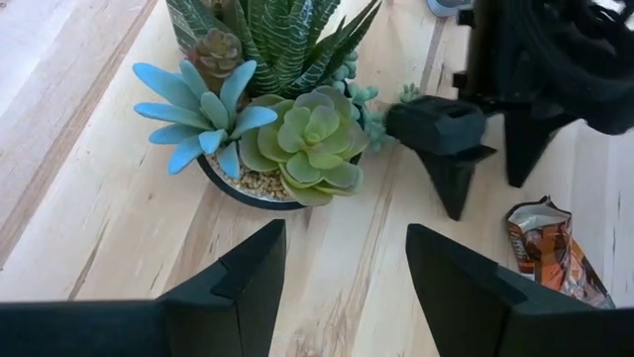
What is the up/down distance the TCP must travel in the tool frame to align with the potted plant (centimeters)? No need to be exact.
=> 3 cm up
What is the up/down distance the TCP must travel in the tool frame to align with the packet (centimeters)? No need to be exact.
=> 10 cm down
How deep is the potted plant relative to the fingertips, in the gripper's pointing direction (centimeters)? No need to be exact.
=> 5 cm
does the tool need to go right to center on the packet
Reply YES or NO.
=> YES
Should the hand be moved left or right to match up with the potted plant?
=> left
